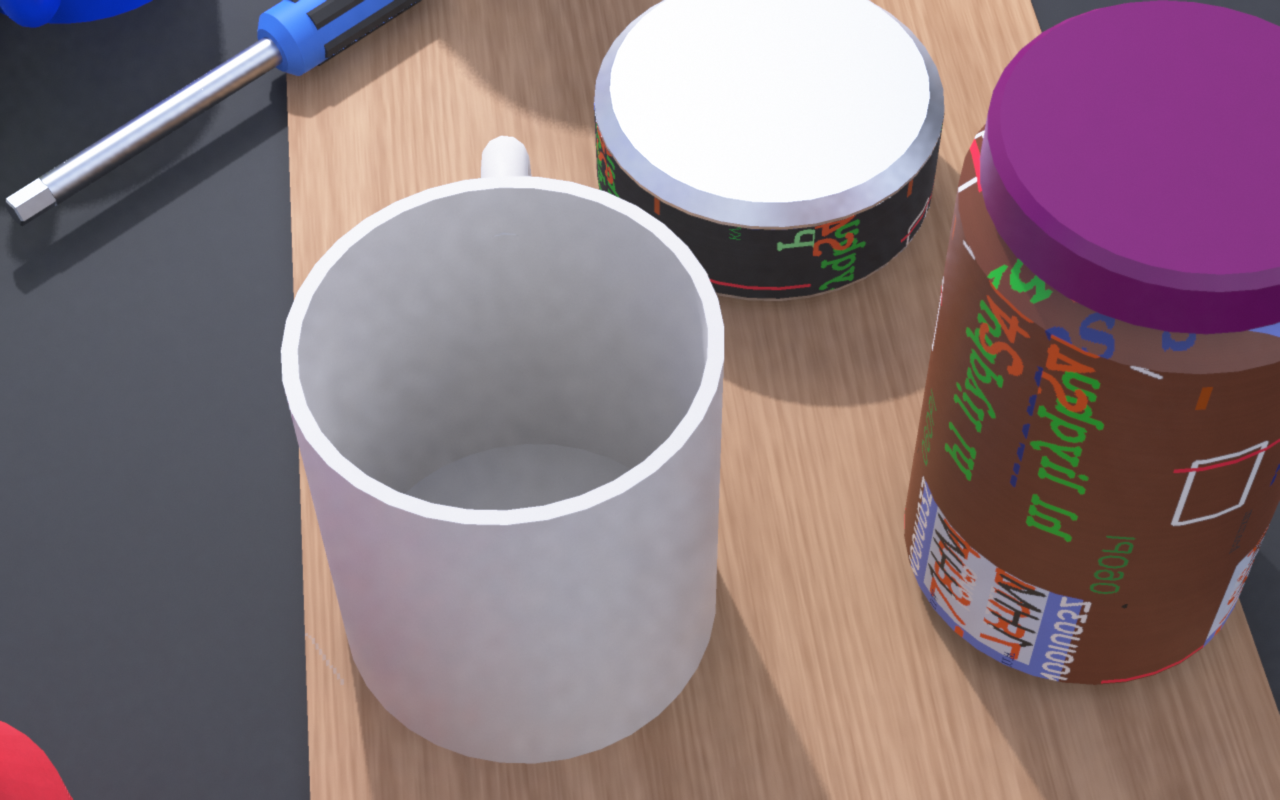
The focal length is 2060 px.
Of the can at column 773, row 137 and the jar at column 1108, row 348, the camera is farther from the can.
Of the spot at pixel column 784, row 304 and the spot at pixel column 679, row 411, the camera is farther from the spot at pixel column 784, row 304.
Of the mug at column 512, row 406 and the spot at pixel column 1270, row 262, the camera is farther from the mug at column 512, row 406.
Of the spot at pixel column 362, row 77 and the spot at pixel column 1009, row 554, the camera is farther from the spot at pixel column 362, row 77.
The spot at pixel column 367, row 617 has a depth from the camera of 15.9 in.
